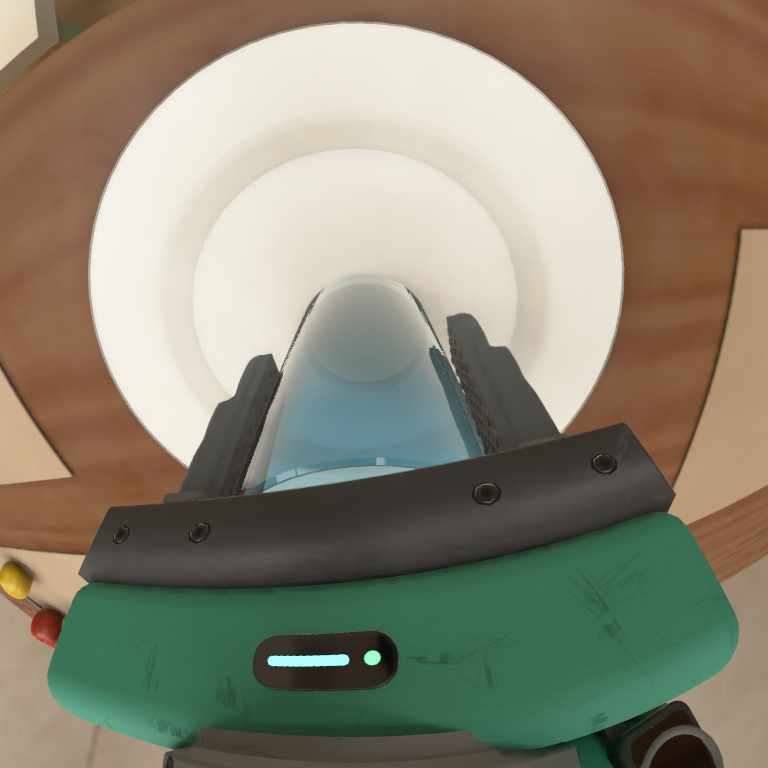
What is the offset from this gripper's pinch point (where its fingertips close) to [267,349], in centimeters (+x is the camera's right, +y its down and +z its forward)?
(-4.9, -0.6, 3.5)

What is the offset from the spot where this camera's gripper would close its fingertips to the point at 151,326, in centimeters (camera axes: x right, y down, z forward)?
(-10.2, -1.6, 1.1)

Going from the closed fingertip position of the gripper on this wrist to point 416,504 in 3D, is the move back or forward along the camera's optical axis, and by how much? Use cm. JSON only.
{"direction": "back", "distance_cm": 9.2}

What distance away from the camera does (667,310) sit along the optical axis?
18.9cm

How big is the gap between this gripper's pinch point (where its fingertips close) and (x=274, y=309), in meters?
0.054

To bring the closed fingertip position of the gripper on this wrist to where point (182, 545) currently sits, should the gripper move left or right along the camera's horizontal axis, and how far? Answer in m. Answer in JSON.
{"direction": "left", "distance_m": 0.028}

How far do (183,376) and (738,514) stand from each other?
0.616 metres

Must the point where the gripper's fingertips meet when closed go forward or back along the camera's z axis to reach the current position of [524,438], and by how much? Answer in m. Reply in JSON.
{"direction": "back", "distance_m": 0.069}

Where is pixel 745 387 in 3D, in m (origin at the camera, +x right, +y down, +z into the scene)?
(0.290, 0.003, 0.222)

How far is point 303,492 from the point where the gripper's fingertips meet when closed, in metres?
0.091

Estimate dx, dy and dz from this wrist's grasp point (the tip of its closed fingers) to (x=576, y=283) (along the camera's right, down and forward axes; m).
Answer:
(0.096, -0.035, 0.009)

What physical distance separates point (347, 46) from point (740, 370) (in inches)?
12.70

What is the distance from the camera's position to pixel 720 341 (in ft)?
0.662

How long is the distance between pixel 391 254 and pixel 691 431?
27.4cm

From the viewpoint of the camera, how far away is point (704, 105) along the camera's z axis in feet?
0.396

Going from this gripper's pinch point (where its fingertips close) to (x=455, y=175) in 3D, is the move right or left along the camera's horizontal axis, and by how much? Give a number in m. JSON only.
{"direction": "right", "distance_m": 0.038}

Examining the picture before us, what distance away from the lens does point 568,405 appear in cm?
19.8

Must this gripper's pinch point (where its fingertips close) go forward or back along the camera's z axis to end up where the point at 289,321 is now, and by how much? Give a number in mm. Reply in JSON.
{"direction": "forward", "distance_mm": 27}

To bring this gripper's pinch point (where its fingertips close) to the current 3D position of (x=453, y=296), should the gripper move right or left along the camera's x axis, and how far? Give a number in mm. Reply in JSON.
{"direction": "right", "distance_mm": 40}

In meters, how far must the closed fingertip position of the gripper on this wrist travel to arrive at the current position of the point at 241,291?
0.068
